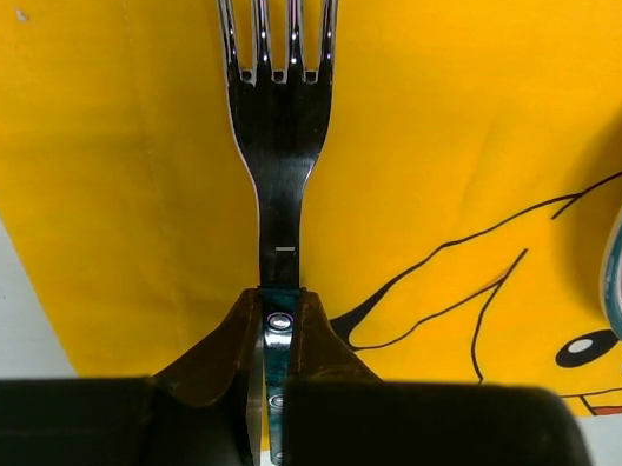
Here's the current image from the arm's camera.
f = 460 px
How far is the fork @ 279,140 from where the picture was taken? 10.9 centimetres.
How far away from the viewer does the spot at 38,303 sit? 14.7 centimetres.
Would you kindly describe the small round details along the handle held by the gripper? Shiny, silvery rivets
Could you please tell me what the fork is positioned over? A yellow surface with a cartoon drawing
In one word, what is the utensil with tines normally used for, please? Eating
